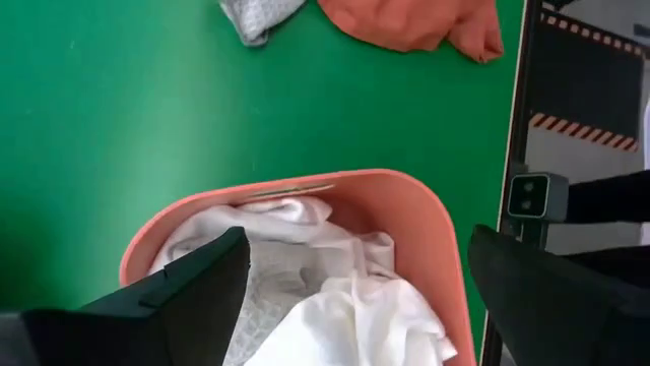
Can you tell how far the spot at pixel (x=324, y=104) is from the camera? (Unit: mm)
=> 313 mm.
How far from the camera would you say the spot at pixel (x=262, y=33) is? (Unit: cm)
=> 29.7 cm.
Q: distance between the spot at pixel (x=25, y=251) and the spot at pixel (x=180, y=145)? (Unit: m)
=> 0.139 m.
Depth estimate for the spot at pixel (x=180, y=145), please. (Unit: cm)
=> 28.1 cm.
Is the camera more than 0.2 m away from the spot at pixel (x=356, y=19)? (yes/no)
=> Yes.
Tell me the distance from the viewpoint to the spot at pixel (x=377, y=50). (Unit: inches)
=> 12.9 in.
